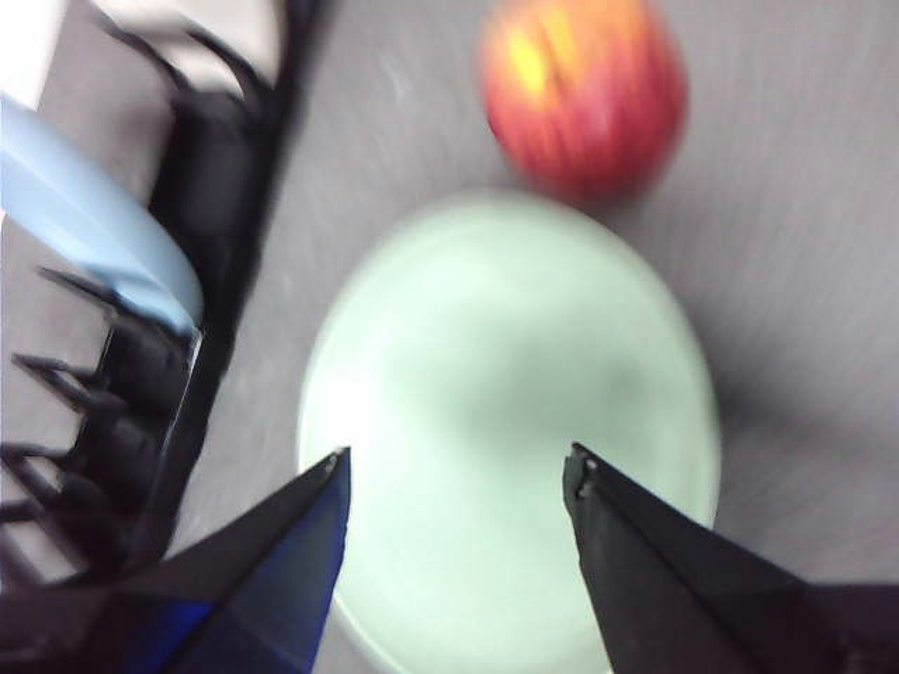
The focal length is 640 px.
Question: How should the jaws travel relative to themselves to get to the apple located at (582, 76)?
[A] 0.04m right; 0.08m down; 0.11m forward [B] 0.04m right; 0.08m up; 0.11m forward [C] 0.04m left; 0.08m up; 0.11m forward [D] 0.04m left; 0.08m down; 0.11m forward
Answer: B

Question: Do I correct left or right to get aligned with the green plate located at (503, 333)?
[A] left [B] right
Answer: B

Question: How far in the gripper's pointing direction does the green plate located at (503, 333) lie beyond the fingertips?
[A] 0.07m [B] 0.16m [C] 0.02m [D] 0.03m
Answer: B

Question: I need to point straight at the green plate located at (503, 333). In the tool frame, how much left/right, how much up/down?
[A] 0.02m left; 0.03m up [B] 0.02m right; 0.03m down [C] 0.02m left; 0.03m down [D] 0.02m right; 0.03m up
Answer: B

